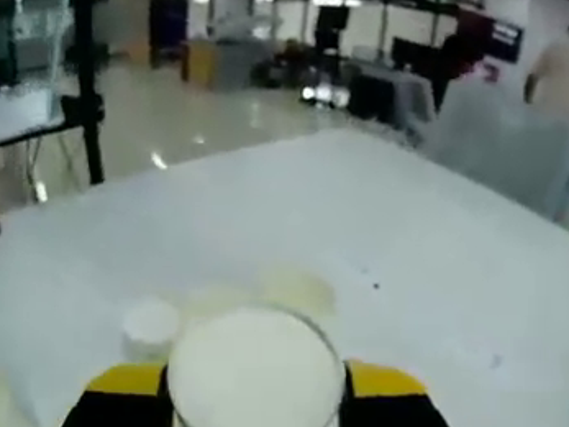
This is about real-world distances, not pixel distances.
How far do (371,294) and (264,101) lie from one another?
456.8 centimetres

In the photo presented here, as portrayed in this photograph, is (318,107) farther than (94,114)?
Yes

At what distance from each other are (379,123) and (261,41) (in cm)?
210.7

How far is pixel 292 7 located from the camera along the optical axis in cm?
474.7

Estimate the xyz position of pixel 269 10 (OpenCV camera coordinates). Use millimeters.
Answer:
(-176, -3284, 4976)

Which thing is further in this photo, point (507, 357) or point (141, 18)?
point (141, 18)

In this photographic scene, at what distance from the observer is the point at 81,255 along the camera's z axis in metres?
0.443

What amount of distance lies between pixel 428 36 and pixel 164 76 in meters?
4.223

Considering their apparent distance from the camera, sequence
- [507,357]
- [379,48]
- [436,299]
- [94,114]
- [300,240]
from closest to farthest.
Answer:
1. [507,357]
2. [436,299]
3. [300,240]
4. [94,114]
5. [379,48]

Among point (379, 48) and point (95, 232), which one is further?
point (379, 48)

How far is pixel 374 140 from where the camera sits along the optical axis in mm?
1085

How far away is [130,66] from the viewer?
5010 millimetres

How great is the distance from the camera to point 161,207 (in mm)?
584

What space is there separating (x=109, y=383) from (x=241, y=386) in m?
0.039

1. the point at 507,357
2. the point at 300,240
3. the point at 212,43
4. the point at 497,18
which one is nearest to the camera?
the point at 507,357

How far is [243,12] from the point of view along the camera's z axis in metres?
4.960

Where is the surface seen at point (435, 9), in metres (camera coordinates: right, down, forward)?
(2.305, -2.987, 4.174)

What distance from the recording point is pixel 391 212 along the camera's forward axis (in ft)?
2.190

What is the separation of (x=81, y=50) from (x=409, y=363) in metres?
0.797

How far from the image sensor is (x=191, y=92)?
15.264 feet

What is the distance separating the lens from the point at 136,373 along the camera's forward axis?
0.091 metres

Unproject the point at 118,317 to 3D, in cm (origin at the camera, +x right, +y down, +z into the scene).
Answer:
(-19.1, 12.3, 36.1)

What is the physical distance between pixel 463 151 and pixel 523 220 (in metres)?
0.283
